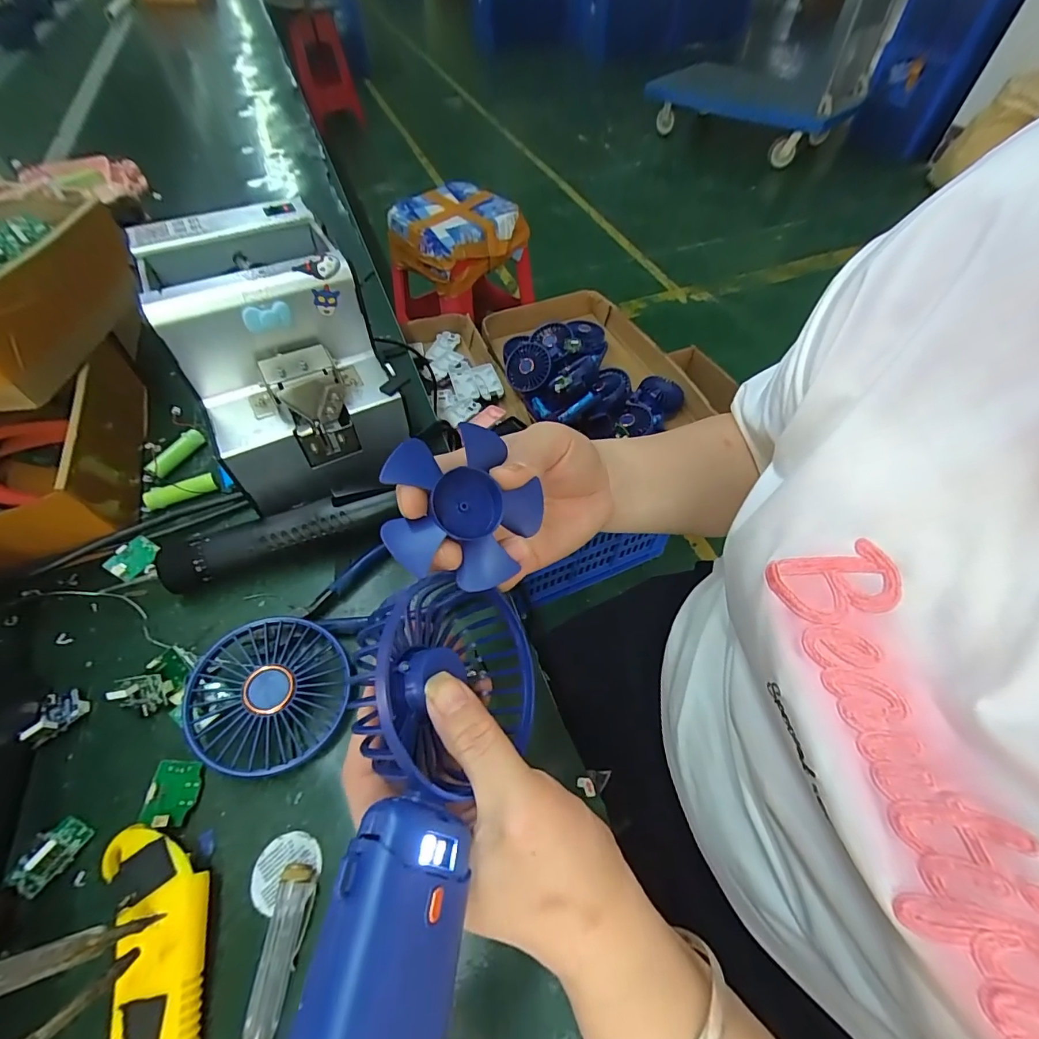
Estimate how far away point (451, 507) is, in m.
0.194
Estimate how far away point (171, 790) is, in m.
0.246
